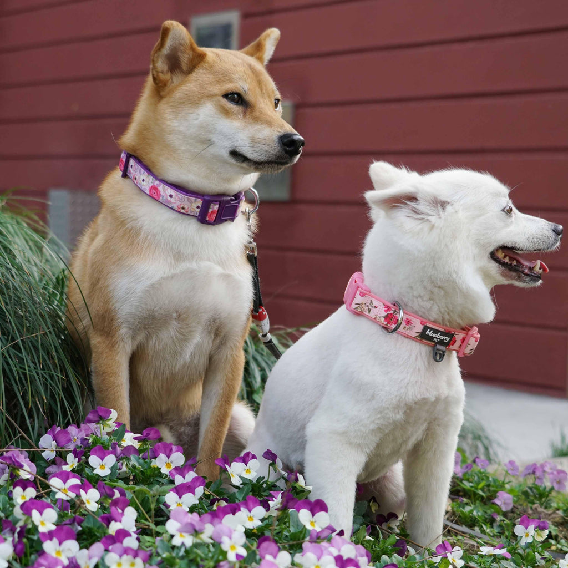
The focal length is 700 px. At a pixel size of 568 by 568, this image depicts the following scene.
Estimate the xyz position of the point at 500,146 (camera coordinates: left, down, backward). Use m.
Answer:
(-1.42, -0.91, -4.64)

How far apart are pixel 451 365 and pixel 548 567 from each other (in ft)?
2.36

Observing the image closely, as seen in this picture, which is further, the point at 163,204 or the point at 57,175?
the point at 57,175

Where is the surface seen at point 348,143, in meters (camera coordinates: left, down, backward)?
(-0.48, -1.06, -5.30)

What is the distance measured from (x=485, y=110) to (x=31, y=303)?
3.41 m

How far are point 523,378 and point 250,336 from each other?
213cm

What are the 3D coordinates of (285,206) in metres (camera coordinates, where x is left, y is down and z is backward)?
(-0.01, -0.62, -5.63)

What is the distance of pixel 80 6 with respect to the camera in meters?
6.96

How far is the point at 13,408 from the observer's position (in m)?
2.33

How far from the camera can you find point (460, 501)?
9.00ft

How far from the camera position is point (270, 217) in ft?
18.7

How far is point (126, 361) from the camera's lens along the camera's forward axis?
7.23ft

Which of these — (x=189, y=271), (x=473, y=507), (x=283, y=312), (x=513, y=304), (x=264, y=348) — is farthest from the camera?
(x=283, y=312)

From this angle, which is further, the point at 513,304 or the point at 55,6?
the point at 55,6

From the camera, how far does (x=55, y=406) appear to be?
2320 mm

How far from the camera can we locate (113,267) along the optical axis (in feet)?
7.06

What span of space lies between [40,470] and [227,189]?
3.32 ft

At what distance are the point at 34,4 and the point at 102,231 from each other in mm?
6095

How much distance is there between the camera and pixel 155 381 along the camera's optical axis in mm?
2330

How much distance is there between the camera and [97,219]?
7.59 ft

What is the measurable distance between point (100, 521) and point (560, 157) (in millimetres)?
3775

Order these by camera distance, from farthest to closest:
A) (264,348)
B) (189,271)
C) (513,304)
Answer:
(513,304) → (264,348) → (189,271)

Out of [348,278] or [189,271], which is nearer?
[189,271]
